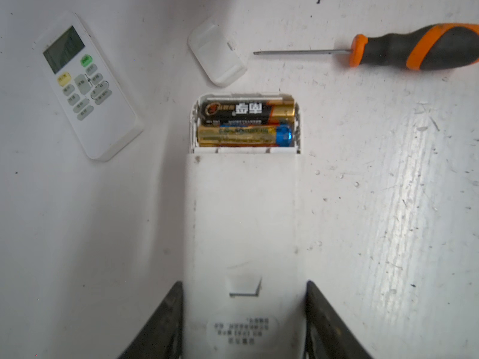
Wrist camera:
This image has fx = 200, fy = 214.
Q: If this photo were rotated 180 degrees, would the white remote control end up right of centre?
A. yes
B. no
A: A
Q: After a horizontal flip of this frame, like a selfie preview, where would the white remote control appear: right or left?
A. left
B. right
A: B
